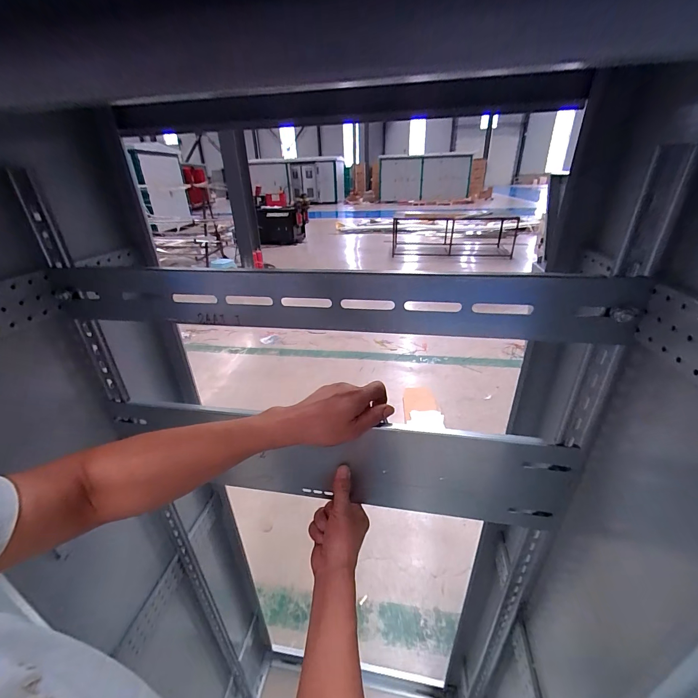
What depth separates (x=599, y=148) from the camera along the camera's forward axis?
39.0 cm

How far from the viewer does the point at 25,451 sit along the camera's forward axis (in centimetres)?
44.7

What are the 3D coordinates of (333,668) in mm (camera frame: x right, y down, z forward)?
(-16, 325, 337)

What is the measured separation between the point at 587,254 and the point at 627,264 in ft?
0.430

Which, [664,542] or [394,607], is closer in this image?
[664,542]

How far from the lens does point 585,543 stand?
0.478 m

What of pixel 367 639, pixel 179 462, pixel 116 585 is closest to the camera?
pixel 179 462

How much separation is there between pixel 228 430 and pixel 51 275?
0.297 m

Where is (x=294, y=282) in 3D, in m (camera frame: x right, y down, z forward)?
(-0.061, -0.074, 0.369)

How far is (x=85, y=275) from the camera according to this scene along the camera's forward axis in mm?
415

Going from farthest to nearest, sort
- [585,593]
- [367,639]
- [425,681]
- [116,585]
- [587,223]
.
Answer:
[367,639], [425,681], [116,585], [585,593], [587,223]

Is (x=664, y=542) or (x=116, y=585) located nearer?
(x=664, y=542)

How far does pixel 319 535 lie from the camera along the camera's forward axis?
47.8cm

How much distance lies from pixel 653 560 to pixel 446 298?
0.450 m

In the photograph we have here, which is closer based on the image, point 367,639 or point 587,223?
point 587,223

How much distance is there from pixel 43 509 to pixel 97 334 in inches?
9.37

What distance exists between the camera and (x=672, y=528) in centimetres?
41.2

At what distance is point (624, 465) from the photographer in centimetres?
40.6

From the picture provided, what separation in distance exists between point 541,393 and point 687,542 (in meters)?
0.233

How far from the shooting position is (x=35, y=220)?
1.302 ft

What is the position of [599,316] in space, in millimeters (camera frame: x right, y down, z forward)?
(252, -33, 334)

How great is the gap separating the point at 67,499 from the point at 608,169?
69.0 centimetres

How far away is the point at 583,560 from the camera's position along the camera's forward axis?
48.8 centimetres
